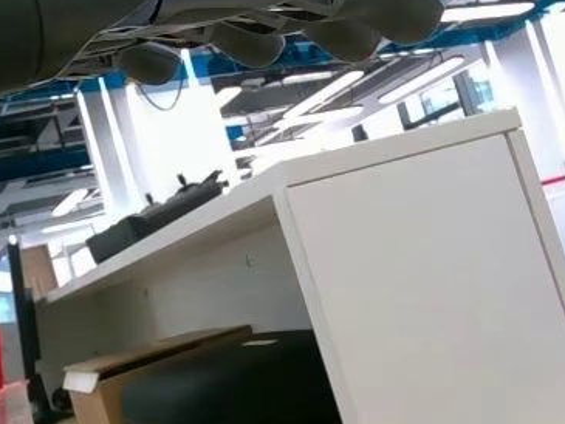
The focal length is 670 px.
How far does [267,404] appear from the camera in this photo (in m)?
0.568

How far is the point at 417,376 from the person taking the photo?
0.400 meters

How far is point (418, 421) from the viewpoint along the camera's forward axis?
395mm

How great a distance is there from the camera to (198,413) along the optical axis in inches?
21.79

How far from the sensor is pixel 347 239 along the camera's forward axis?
0.398 metres

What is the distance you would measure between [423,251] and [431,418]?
3.95 inches

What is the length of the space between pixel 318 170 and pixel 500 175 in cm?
14.2

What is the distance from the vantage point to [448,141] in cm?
44.9

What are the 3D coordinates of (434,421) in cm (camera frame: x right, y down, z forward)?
(9.0, 12.5, 40.0)

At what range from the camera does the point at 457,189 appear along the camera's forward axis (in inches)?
17.47

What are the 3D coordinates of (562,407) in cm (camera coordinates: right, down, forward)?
(18.3, 12.9, 44.4)

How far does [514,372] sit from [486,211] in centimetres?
10.6

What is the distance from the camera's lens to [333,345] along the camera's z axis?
14.96 inches

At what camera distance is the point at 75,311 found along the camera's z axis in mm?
1395

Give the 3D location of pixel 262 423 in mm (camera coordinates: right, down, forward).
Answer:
(-18, 178, 560)

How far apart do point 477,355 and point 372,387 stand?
3.20 inches
